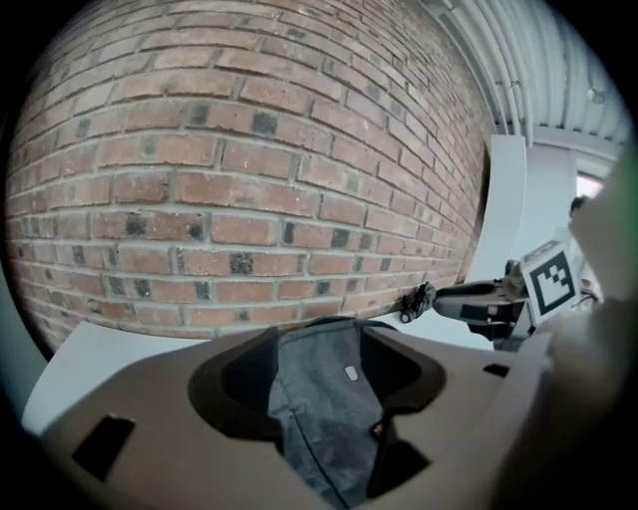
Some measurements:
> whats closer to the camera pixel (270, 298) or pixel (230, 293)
pixel (230, 293)
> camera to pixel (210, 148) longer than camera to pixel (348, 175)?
No
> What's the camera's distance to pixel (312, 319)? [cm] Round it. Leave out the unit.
37
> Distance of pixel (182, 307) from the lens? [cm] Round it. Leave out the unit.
22
